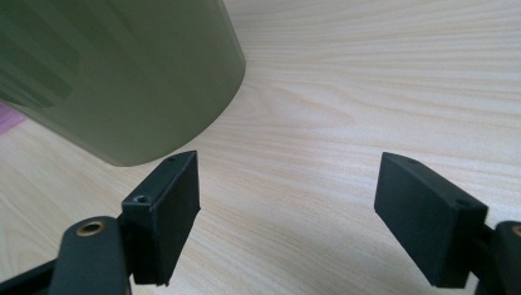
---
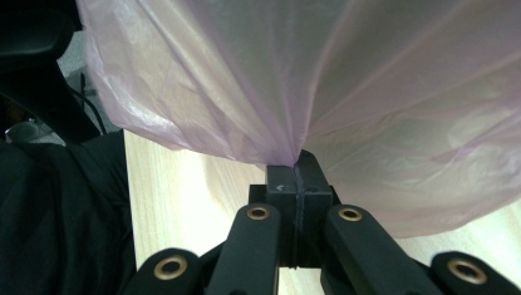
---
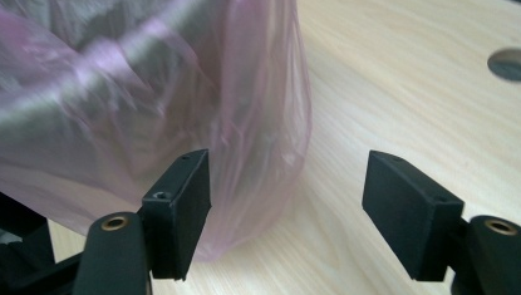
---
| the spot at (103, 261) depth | 5.3 centimetres |
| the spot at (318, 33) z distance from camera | 37.5 centimetres |
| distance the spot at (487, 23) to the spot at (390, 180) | 35.9 centimetres |
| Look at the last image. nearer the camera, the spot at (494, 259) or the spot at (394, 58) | the spot at (494, 259) |
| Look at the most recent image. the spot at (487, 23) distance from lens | 31.8 centimetres |
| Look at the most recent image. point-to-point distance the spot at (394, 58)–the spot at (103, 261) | 35.6 centimetres |
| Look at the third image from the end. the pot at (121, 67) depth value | 14.8 centimetres |
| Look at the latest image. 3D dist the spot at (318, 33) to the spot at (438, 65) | 15.5 centimetres |
